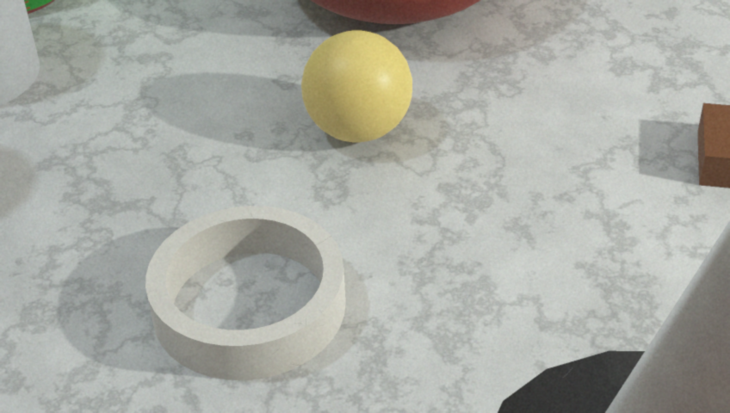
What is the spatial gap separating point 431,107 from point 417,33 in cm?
7.9

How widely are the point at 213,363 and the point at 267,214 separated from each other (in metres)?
0.090

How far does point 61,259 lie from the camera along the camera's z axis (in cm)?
63.5

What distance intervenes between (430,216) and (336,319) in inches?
3.76

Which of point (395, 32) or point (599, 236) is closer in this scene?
point (599, 236)

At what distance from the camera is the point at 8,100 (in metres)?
0.738

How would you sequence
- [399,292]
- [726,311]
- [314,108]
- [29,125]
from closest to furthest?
[726,311] → [399,292] → [314,108] → [29,125]

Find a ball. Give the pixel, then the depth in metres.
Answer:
(356, 86), 0.656 metres

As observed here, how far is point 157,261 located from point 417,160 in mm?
167

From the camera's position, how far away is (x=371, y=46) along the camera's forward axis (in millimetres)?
664

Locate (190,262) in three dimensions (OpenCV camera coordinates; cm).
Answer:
(-8.8, 2.8, 61.7)

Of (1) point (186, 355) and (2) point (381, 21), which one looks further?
(2) point (381, 21)

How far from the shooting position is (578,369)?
0.379 metres

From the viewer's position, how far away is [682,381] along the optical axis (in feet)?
0.973

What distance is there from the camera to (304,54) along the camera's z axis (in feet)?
2.514

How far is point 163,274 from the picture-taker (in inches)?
23.22

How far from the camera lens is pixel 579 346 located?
580mm

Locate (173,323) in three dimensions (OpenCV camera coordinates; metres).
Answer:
(-0.089, 0.054, 0.566)
